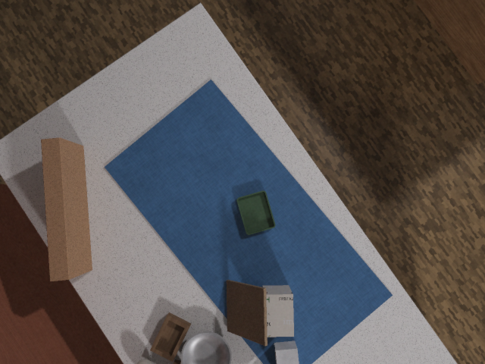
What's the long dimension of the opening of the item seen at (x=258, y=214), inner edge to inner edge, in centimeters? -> 7
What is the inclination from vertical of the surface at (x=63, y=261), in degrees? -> 89
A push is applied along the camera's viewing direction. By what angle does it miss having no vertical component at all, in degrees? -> 86
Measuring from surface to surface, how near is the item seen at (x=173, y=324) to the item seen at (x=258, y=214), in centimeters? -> 21
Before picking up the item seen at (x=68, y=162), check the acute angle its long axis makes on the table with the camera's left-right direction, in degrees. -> 85
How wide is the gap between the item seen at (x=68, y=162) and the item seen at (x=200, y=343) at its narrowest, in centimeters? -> 24
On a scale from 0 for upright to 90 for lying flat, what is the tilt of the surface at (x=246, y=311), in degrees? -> 41
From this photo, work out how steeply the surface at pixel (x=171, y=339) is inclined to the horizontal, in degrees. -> 0
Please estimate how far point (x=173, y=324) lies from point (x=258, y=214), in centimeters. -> 28
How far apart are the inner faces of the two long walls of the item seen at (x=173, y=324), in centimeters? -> 3
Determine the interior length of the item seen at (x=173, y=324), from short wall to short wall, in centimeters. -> 6
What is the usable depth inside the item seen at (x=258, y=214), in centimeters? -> 1
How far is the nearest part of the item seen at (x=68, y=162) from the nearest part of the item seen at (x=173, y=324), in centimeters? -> 18
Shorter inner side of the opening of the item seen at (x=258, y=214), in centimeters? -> 6
